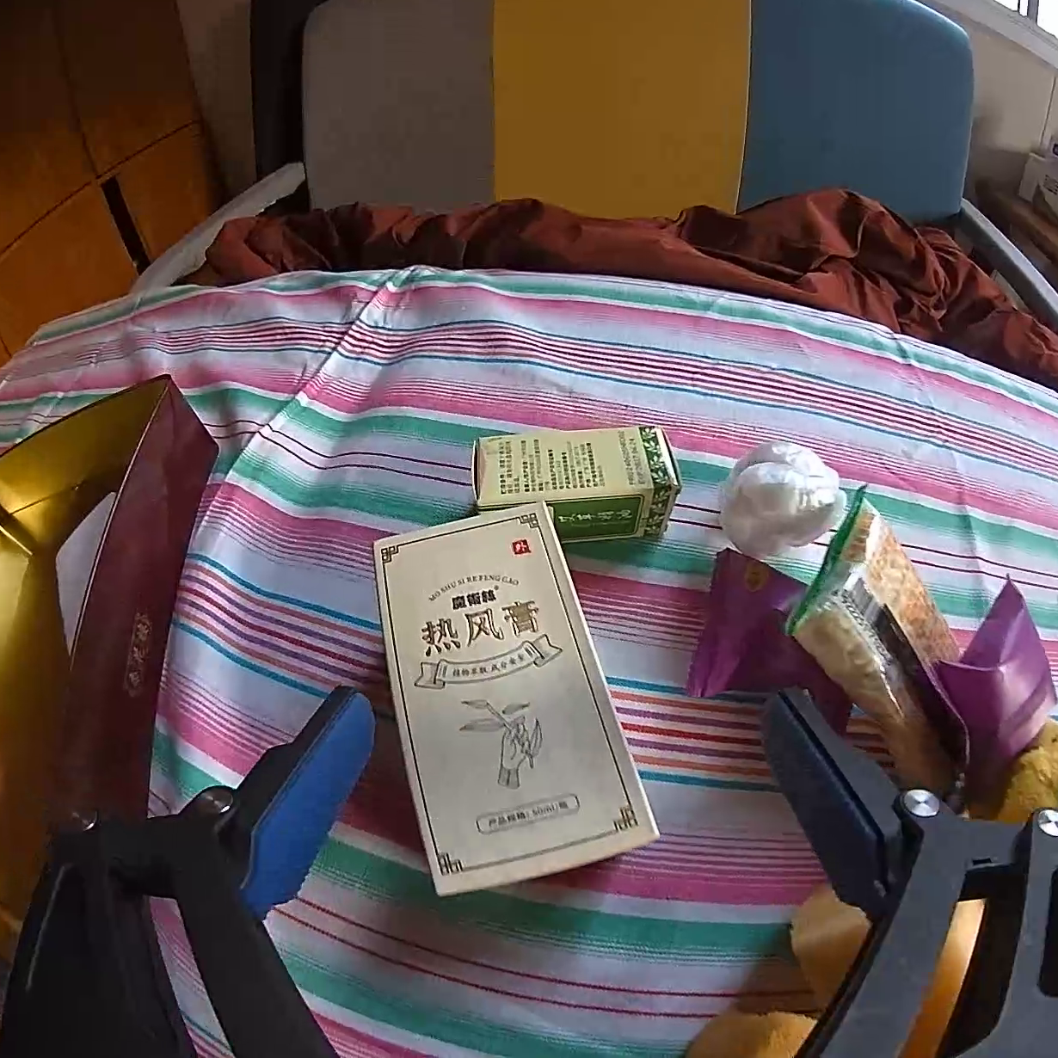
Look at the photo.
[request] Give me the width of the stiff cream carton @ (x=505, y=698), please.
[reply] about 5.0 cm
[request] Before I pick it up, is the green carton @ (x=578, y=482) wider than 7.9 cm? Answer yes or no.
[reply] no
[request] Need to know how long the green carton @ (x=578, y=482) is before moving on.
[reply] about 7.1 cm
